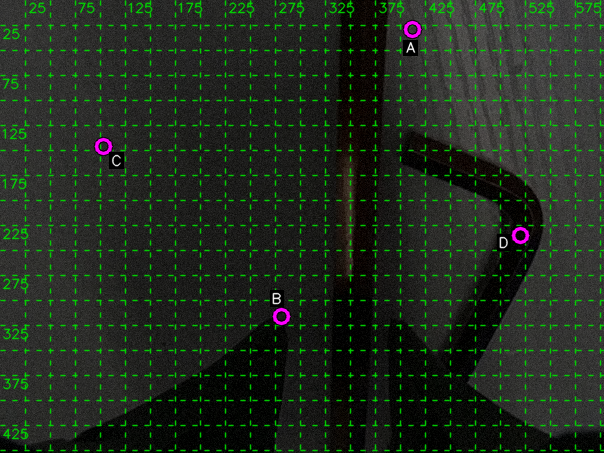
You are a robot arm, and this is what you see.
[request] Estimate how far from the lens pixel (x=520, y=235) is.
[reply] ~13.6 cm
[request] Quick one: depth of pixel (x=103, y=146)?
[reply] ~14.3 cm
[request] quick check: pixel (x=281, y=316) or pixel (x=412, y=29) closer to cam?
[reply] pixel (x=412, y=29)
